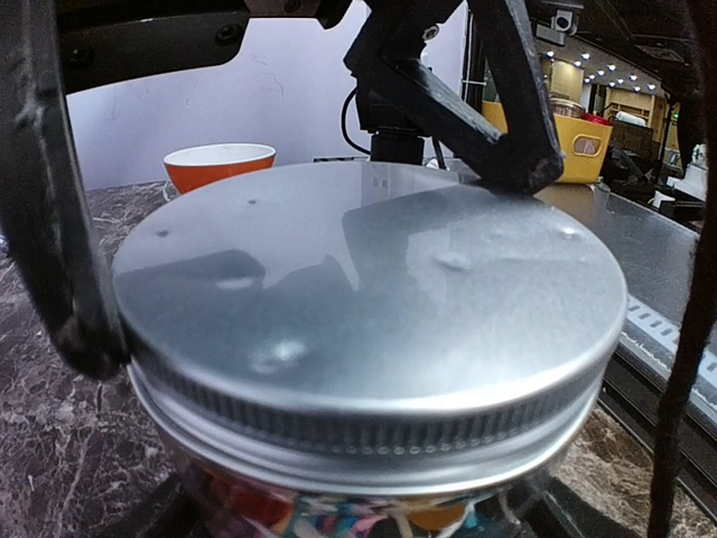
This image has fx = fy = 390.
Of point 143,90 and point 332,196, nearest the camera position is point 332,196.
The depth of point 229,31 is 8.8 cm.
The distance of point 332,196 from point 187,155 is about 37.2 cm.
A straight line from point 551,157 to point 222,35 would be 8.9 cm long.
From the viewpoint of this photo, point 592,135 is 54.0 cm away.
The distance between the lens and point 187,155 is 38.3 cm.
